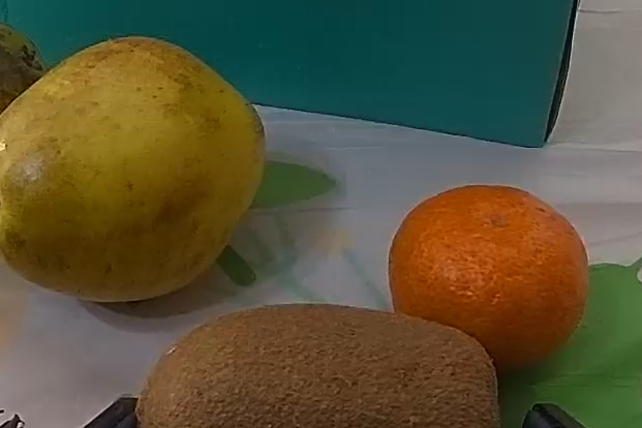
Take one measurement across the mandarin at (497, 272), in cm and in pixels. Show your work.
True size: about 4.5 cm
Endpoints: (403, 218), (580, 319)
Size in the image = sqrt((580 - 403)^2 + (319 - 218)^2) = 204 px
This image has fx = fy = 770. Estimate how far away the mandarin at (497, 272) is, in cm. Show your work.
Distance from the camera = focal length * true size / size in the image = 770 * 4.5 / 204 = 17.0 cm
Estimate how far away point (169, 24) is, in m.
0.227
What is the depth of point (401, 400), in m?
0.127
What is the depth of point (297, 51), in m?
0.224
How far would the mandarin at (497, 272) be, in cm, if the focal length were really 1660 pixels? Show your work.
Distance from the camera = focal length * true size / size in the image = 1660 * 4.5 / 204 = 36.6 cm
